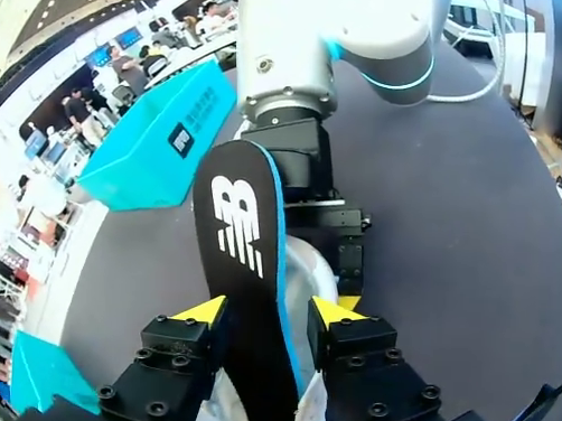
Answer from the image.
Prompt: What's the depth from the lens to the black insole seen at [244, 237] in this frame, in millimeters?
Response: 130 millimetres.

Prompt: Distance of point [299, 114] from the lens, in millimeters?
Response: 180 millimetres.

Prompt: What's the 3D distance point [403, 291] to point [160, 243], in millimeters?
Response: 376 millimetres.

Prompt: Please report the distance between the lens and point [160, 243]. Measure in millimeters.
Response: 376 millimetres.

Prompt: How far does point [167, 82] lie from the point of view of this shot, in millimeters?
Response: 563 millimetres.

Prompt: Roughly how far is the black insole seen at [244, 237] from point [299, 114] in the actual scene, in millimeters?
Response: 111 millimetres.

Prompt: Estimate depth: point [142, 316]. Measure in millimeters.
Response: 299 millimetres.

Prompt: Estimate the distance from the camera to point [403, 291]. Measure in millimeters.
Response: 207 millimetres.

